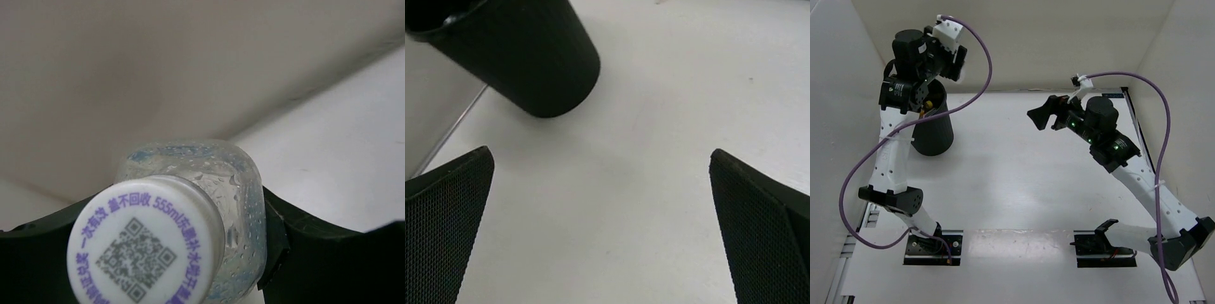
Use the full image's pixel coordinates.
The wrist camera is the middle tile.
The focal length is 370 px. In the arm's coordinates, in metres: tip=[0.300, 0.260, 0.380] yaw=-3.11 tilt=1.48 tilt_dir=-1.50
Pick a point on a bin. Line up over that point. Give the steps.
Bin: pixel (536, 50)
Where the gripper would land: (732, 288)
Offset right in the image ≈ -0.205 m
Offset up in the image ≈ 0.307 m
Image right, in the arm's axes = (cos(yaw), sin(yaw)) = (cos(-3.11), sin(-3.11)) = (-1.000, -0.032)
Image up, in the arm's axes = (-sin(yaw), cos(yaw)) = (0.032, -1.000)
Move = offset right × image right + offset up × image up = -0.205 × (-1.000, -0.032) + 0.307 × (0.032, -1.000) = (0.215, -0.300) m
Target = tip + move = (0.300, 0.260) + (0.215, -0.300) = (0.515, -0.040) m
Distance to move = √(0.215² + (-0.300)²) = 0.369 m
Lined up before moving (within 0.02 m)? 0.369 ≥ 0.02, so no
